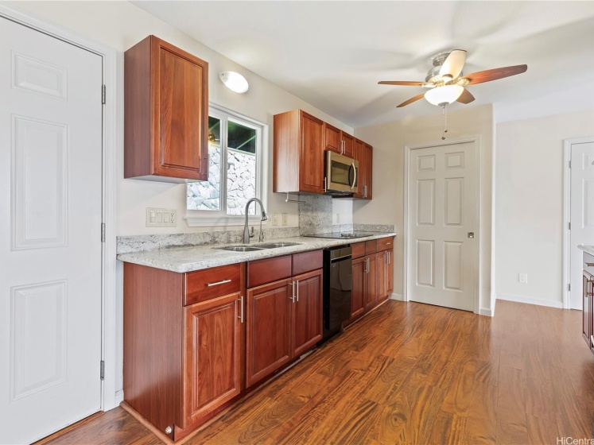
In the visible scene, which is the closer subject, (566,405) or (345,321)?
(566,405)

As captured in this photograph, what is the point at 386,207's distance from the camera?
428cm

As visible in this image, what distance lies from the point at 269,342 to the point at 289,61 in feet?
7.44

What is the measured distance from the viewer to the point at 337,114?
395cm

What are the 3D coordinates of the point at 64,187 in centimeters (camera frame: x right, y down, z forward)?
(-125, -19, 159)

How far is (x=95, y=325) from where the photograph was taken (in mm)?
1717

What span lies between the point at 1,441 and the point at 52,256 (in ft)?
2.89

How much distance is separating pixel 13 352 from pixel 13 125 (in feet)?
3.59

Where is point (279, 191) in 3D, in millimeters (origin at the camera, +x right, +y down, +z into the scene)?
(-178, -305, 3022)

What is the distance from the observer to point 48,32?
1.52 m

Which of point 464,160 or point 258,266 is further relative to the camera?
point 464,160

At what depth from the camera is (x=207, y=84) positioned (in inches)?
77.5

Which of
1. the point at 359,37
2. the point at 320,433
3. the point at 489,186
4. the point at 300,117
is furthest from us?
the point at 489,186

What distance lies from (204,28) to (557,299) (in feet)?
16.1

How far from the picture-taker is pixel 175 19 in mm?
2038

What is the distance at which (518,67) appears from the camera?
82.3 inches

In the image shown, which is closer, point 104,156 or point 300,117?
point 104,156

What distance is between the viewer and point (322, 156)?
3227 mm

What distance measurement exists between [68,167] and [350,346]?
241cm

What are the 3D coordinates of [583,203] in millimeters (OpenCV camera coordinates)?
(3419, -224, 3728)

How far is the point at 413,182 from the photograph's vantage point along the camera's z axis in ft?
13.4

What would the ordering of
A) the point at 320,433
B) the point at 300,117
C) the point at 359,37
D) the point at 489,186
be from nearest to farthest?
1. the point at 320,433
2. the point at 359,37
3. the point at 300,117
4. the point at 489,186

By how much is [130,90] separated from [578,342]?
4.13 m
